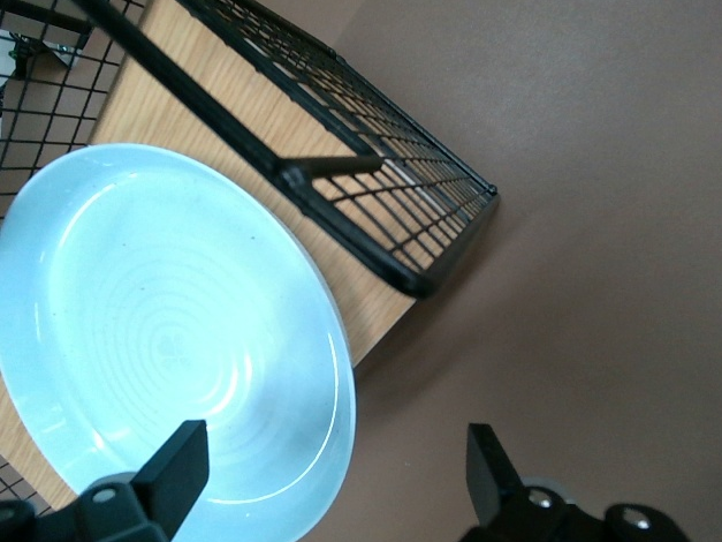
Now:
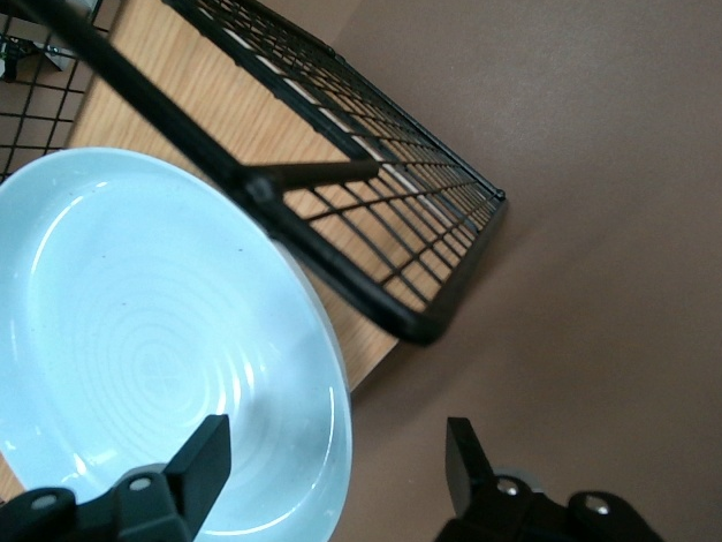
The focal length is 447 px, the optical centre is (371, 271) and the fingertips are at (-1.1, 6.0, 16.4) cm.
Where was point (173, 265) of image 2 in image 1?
[191, 251]
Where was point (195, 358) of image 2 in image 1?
[209, 338]
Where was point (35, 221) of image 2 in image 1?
[60, 212]
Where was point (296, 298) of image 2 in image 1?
[305, 280]
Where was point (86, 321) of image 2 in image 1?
[109, 305]
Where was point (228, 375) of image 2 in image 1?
[240, 353]
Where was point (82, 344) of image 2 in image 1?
[102, 326]
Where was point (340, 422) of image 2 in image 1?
[346, 392]
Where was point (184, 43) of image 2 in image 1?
[202, 48]
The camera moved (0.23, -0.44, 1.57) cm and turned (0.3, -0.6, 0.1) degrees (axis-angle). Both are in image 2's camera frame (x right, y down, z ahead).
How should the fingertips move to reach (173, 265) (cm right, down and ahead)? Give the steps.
Match in image 1: (191, 251)
Lens distortion: small
Corrected for the turn = (191, 251) rotated by (-0.3, 0.6, -0.1) degrees = (196, 254)
Disparity in x = 196 - 173 = 23 px
Pixels from centre = 196 - 371 = -175 px
Depth = (focal length * move right - pixels from centre * move ahead) / disparity = (447 * 0.23 - (-175) * 1.57) / 23 = (102.81 - (-274.75)) / 23 = 377.56 / 23 = 16.4 cm
Right of the camera = (x - centre x) * depth / focal length = (173 - 371) * 16.4 / 447 = -7.3 cm
Down from the camera = (y - centre y) * depth / focal length = (265 - 271) * 16.4 / 447 = -0.2 cm
Offset = (right, down, depth) - fingertips = (-7.3, -0.2, 16.4) - (-1.1, 6.0, 16.4) = (-6.2, -6.2, 0.0) cm
Between the fingers? no
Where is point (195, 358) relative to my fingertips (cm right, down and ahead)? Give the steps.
Match in image 1: (209, 338)
Lens distortion: small
Corrected for the turn = (209, 338) rotated by (-0.3, 0.6, -0.1) degrees = (214, 340)
Disparity in x = 214 - 195 = 19 px
Pixels from centre = 214 - 371 = -157 px
Depth = (focal length * move right - pixels from centre * move ahead) / disparity = (447 * 0.23 - (-157) * 1.57) / 19 = (102.81 - (-246.49)) / 19 = 349.3 / 19 = 18.4 cm
Right of the camera = (x - centre x) * depth / focal length = (195 - 371) * 18.4 / 447 = -7.2 cm
Down from the camera = (y - centre y) * depth / focal length = (358 - 271) * 18.4 / 447 = 3.6 cm
Offset = (right, down, depth) - fingertips = (-7.2, 3.6, 18.4) - (-1.1, 6.0, 16.4) = (-6.1, -2.4, 2.0) cm
Between the fingers? no
